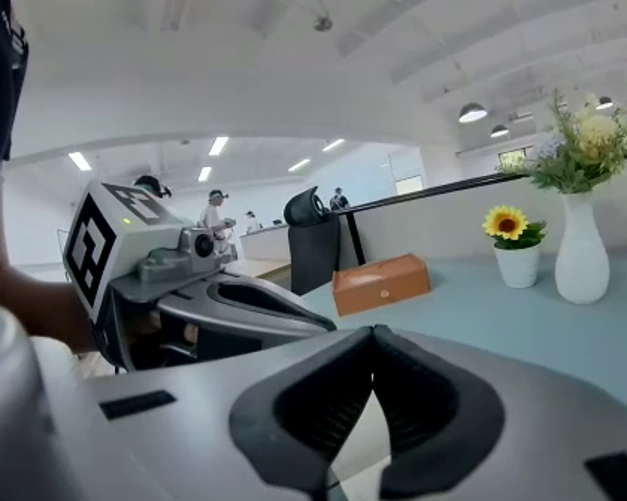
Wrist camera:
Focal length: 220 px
### how far away is point column 330, row 191 from point column 293, row 38
Report lengths in meters. Return JSON.
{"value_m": 3.47}

### how far is point column 485, row 33 from point column 394, row 134 in real life
Report lengths in meters. Return JSON.
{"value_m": 2.51}

### which one closer to camera, point column 372, row 111 or point column 293, row 38? Return JSON.
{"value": "point column 293, row 38"}

### Determine whether point column 394, row 134 is positioned at a distance of less than 3 m from the camera. Return JSON.
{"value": false}

### Find the difference in distance from the camera, point column 330, row 191 versus point column 511, row 55. Report lengths in meters. Return JSON.
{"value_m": 3.25}

